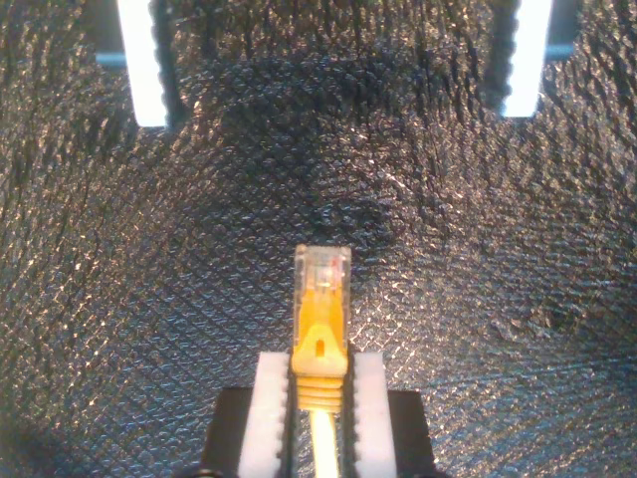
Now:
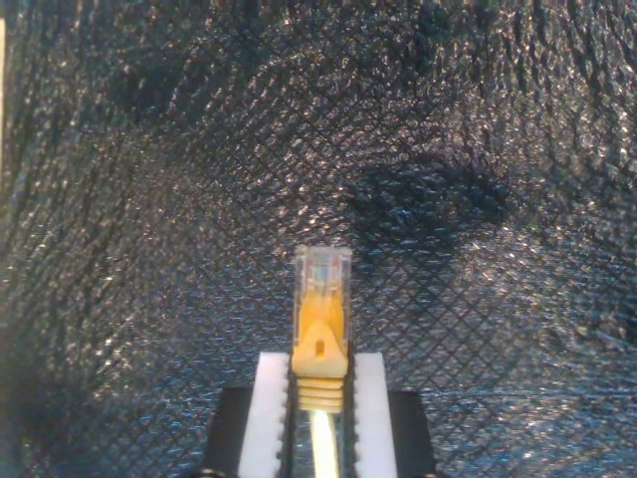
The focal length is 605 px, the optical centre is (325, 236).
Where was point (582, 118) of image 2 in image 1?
[511, 144]
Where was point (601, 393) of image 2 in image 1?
[534, 373]
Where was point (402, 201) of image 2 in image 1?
[363, 224]
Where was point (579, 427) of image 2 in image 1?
[517, 402]
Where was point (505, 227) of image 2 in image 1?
[451, 241]
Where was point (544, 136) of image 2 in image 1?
[480, 161]
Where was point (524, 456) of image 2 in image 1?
[475, 429]
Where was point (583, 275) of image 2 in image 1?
[516, 277]
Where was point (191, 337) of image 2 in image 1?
[179, 359]
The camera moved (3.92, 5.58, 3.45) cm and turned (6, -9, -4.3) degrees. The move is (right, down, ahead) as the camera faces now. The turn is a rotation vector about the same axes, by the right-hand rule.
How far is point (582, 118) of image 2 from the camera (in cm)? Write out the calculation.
Match in image 1: (511, 144)
Lens distortion: small
Without the rotation = (511, 144) rotated by (-6, 9, 4.3) degrees = (623, 223)
Disparity in y = 223 - 118 = 105 px
Pixels from centre = 223 - 236 = -13 px
Depth = (focal length * move down - pixels from centre * move ahead) / disparity = (605 * 5.58 - (-13) * 3.45) / 105 = (3375.9 - (-44.85)) / 105 = 3420.75 / 105 = 32.6 cm
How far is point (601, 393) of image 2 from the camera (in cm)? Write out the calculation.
Match in image 1: (534, 373)
Lens distortion: small
Without the rotation = (534, 373) rotated by (-6, 9, 4.3) degrees = (642, 475)
Disparity in y = 475 - 393 = 82 px
Pixels from centre = 475 - 236 = 239 px
Depth = (focal length * move down - pixels from centre * move ahead) / disparity = (605 * 5.58 - 239 * 3.45) / 82 = (3375.9 - 824.55) / 82 = 2551.35 / 82 = 31.1 cm
